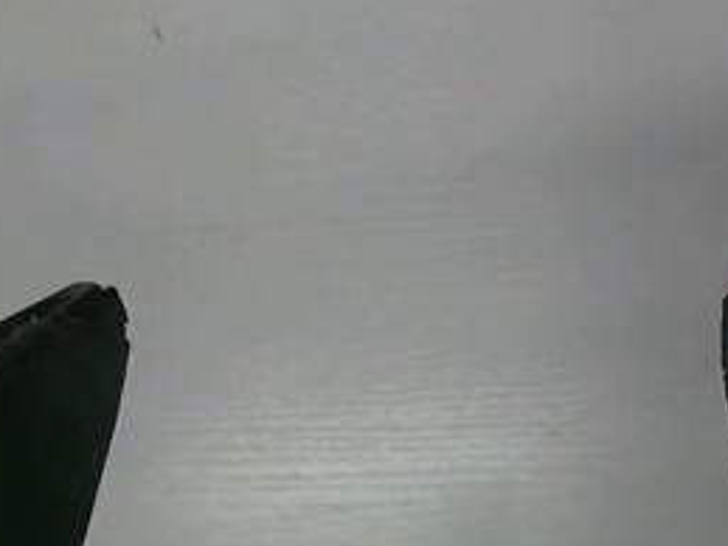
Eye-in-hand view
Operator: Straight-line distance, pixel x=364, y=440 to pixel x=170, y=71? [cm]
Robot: 15.0 cm
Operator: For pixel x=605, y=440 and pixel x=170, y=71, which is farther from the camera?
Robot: pixel x=170, y=71
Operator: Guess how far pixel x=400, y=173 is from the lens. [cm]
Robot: 37.2 cm
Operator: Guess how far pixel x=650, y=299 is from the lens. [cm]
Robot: 34.5 cm
